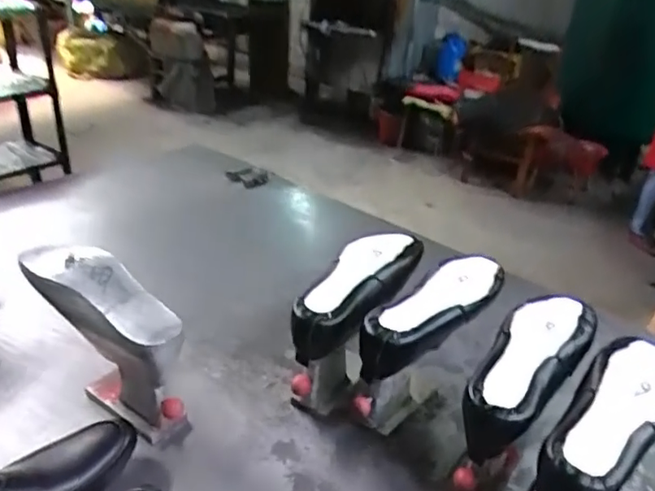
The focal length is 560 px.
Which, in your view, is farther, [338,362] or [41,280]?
[338,362]

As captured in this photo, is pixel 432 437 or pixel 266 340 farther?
pixel 266 340

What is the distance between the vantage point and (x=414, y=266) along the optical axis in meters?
0.841

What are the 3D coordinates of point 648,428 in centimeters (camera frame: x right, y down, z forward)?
(33.8, 19.3, 59.6)

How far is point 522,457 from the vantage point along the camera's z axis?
0.731 m

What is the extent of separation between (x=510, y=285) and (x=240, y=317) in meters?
0.531

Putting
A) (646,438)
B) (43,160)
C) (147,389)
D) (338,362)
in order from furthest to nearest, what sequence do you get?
(43,160)
(338,362)
(147,389)
(646,438)

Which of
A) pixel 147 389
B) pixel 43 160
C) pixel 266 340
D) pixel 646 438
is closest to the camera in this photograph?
pixel 646 438

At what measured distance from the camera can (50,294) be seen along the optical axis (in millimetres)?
709

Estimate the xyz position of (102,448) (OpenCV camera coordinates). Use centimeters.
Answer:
(-26.1, 23.5, 65.5)

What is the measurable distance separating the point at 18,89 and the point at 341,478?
5.039ft

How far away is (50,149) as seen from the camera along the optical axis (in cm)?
170.6

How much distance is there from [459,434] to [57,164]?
141.9 cm

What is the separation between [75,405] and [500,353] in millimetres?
557

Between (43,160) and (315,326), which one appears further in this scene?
(43,160)

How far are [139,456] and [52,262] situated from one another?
0.888 ft

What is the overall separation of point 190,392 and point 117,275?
0.648 feet

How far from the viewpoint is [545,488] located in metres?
0.552

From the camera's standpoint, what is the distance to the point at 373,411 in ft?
2.467

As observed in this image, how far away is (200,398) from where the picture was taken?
786mm

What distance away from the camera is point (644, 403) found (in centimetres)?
61.1

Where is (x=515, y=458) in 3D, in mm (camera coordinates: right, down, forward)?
(241, 272, 724)

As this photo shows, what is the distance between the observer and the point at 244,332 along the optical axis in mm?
936
